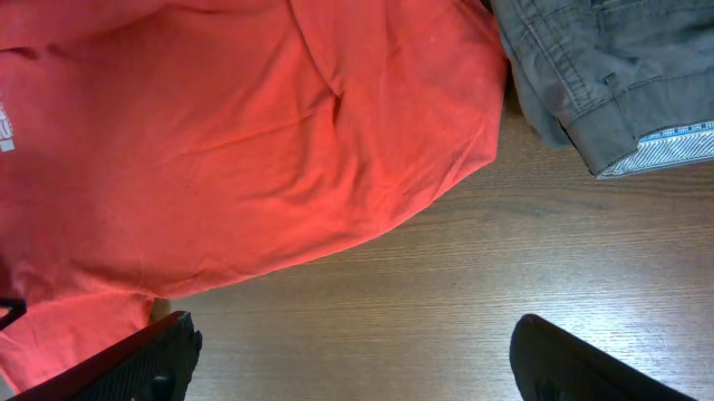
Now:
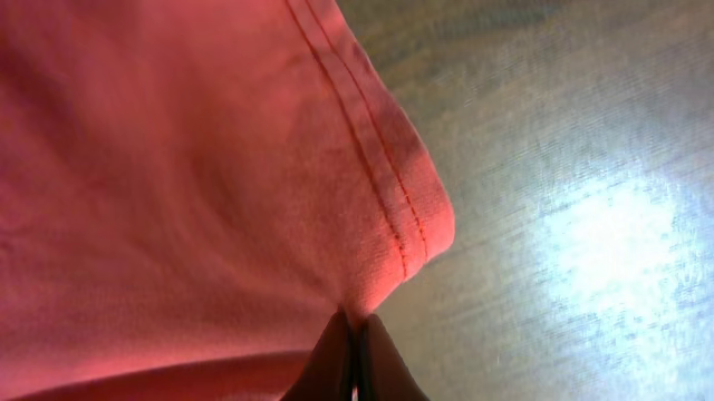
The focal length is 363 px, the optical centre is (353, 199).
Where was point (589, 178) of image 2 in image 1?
[542, 293]
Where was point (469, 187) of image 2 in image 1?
[485, 275]
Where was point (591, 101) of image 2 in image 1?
[553, 258]
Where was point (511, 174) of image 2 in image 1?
[506, 276]
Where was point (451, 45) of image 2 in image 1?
[499, 211]
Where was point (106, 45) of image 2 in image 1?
[352, 153]
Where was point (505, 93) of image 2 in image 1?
[516, 240]
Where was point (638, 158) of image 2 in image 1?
[567, 292]
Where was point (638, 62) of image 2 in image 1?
[578, 250]
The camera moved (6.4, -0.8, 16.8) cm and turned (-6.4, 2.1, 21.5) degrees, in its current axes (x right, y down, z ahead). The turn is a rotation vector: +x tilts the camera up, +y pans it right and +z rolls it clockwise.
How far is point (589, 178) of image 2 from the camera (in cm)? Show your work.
Same point in image 1: (542, 293)
Lens distortion: small
Corrected for the turn = (542, 293) rotated by (6.4, -2.1, -21.5) degrees = (537, 180)
Parallax in x = 537 − 589 = -52 px
Pixels from centre = 537 − 353 = 184 px
Depth = (focal length × move right − pixels from centre × move ahead) ÷ parallax = (363 × 6.4 − 184 × 16.8) ÷ (-52) = (2323.2 − 3091.2) ÷ (-52) = -768 ÷ (-52) = 14.8 cm
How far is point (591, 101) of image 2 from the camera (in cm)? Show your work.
Same point in image 1: (553, 258)
Lens distortion: small
Corrected for the turn = (553, 258) rotated by (6.4, -2.1, -21.5) degrees = (536, 144)
Parallax in x = 536 − 591 = -55 px
Pixels from centre = 536 − 353 = 183 px
Depth = (focal length × move right − pixels from centre × move ahead) ÷ parallax = (363 × 6.4 − 183 × 16.8) ÷ (-55) = (2323.2 − 3074.4) ÷ (-55) = -751.2 ÷ (-55) = 13.7 cm
